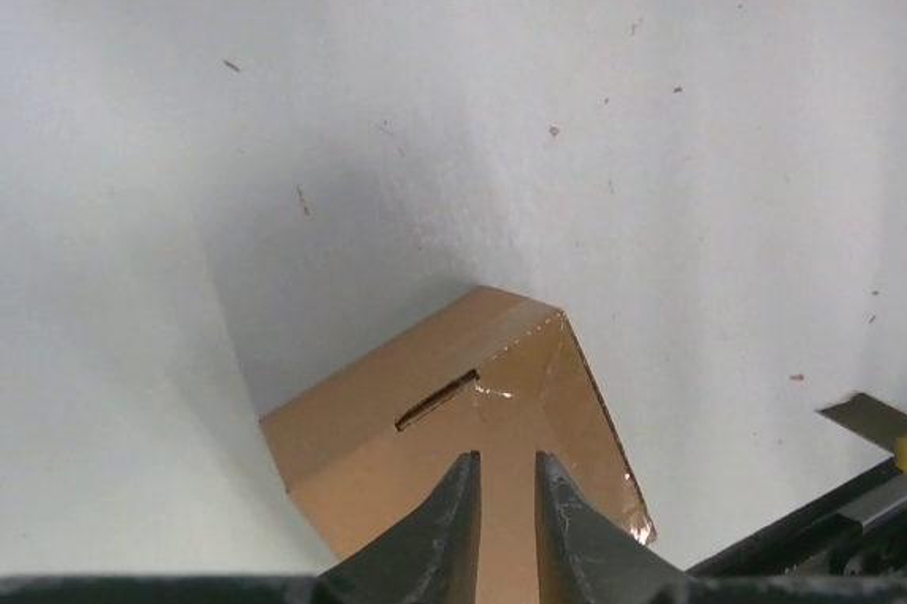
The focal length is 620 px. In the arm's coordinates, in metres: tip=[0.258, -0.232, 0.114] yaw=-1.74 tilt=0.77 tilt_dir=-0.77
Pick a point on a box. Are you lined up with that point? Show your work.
Box: pixel (492, 378)
Going straight down, the gripper lands at: (430, 399)
Gap right in the picture ≈ 0.020 m
Gap up in the picture ≈ 0.006 m
Picture right, in the arm's axes = (cos(yaw), sin(yaw)) = (cos(-1.74), sin(-1.74)) = (-0.168, -0.986)
Picture up, in the arm's axes = (-sin(yaw), cos(yaw)) = (0.986, -0.168)
Move = gap right · picture right + gap up · picture up = 0.020 · (-0.168, -0.986) + 0.006 · (0.986, -0.168) = (0.003, -0.021) m
Target = tip + move = (0.258, -0.232) + (0.003, -0.021) = (0.261, -0.253) m
Length of the move = √(0.003² + (-0.021)²) = 0.021 m
Lined up (within 0.02 m)? 0.021 ≥ 0.02, so no
